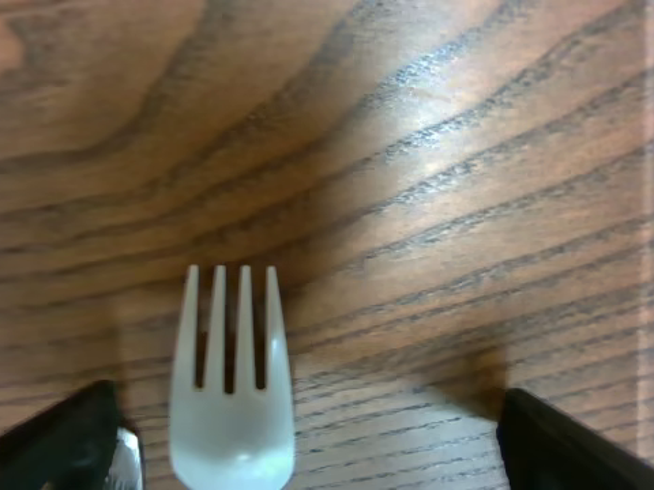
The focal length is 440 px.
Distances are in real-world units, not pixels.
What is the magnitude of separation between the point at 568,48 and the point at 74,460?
0.376 ft

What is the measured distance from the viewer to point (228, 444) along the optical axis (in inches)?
3.51

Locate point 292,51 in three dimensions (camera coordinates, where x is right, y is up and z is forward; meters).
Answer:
(-0.006, 0.035, 0.078)

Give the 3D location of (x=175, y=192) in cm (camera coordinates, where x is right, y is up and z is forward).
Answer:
(-3.0, 1.0, 8.5)

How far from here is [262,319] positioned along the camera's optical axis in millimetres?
92

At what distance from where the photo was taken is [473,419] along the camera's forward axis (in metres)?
0.101

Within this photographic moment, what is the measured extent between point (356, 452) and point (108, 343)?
0.200 ft

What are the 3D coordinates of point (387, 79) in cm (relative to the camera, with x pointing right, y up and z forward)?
(1.1, 3.0, 8.0)

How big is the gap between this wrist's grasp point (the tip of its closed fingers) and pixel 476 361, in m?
0.038

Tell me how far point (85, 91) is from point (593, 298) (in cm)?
10.8

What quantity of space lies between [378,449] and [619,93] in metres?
0.088

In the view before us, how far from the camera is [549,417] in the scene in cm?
8.0

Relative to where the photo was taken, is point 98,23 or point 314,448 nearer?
point 98,23

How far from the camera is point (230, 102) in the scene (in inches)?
3.17

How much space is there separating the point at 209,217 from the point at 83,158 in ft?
0.086

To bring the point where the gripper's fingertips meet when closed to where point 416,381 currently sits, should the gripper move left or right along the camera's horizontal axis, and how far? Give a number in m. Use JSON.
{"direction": "right", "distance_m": 0.024}

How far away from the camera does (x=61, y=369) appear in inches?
3.73

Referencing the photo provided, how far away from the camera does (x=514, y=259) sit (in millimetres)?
90

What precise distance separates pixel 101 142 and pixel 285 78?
0.037m

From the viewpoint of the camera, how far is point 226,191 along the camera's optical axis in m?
0.085

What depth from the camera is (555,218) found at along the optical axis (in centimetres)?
8.8

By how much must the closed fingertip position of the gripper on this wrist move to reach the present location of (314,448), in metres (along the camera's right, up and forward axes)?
(0.002, -0.013, 0.007)
